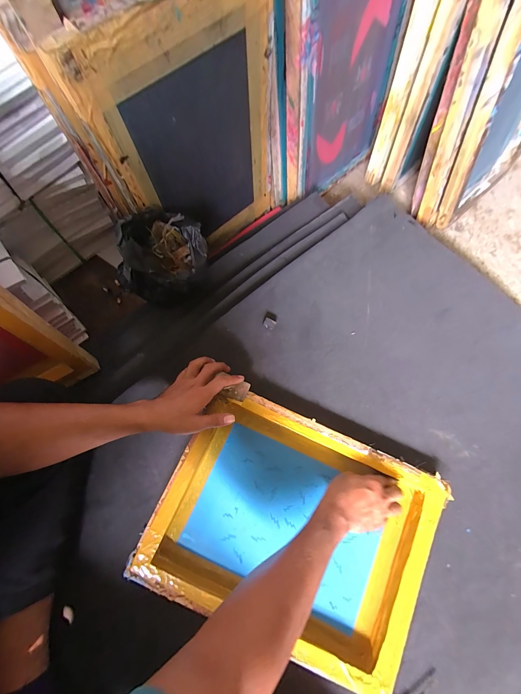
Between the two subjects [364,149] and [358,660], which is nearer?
[358,660]

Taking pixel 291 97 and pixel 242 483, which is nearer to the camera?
pixel 242 483

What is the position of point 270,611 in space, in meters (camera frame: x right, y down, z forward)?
(0.012, 0.313, 0.278)

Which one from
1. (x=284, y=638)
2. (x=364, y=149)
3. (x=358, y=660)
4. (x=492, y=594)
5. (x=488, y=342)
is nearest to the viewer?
(x=284, y=638)

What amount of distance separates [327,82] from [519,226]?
2.302 feet

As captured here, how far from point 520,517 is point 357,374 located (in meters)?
0.385

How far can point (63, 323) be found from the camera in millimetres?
612

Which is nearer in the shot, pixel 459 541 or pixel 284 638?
pixel 284 638

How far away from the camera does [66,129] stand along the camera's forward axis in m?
0.410

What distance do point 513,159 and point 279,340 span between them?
0.914 meters

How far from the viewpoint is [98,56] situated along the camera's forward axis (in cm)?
35.9

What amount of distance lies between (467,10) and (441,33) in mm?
41

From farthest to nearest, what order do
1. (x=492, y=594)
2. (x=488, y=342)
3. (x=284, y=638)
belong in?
(x=488, y=342), (x=492, y=594), (x=284, y=638)

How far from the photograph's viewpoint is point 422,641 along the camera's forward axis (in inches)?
15.97

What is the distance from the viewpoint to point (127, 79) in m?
0.394

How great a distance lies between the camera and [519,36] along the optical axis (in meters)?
0.521

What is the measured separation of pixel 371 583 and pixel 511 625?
0.232 m

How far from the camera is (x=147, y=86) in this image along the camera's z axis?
0.419m

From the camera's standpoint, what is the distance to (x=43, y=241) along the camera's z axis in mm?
623

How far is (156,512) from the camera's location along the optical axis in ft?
1.347

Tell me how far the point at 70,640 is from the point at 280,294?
0.736 metres

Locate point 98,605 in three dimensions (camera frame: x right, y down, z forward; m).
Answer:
(-0.299, 0.479, 0.424)

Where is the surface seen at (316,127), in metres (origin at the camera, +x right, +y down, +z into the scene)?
(0.128, -0.504, 0.666)
